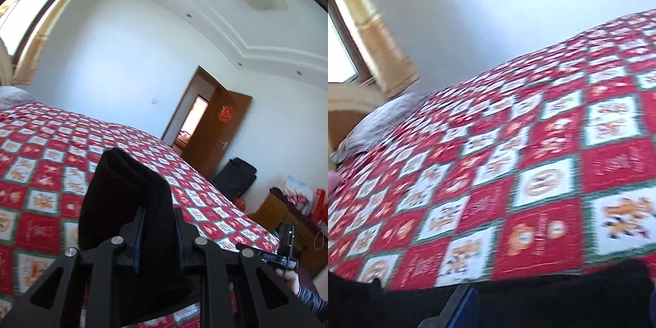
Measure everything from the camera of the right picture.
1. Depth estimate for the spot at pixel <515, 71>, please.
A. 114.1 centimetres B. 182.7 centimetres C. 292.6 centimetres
A
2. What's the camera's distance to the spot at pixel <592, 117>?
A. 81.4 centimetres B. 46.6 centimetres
B
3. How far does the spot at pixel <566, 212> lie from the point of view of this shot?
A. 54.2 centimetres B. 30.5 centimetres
B
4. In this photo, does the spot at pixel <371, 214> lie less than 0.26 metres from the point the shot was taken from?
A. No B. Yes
A
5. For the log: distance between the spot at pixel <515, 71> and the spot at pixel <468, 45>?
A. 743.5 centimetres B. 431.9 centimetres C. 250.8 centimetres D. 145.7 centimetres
D
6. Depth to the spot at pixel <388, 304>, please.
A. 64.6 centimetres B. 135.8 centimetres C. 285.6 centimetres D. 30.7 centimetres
D
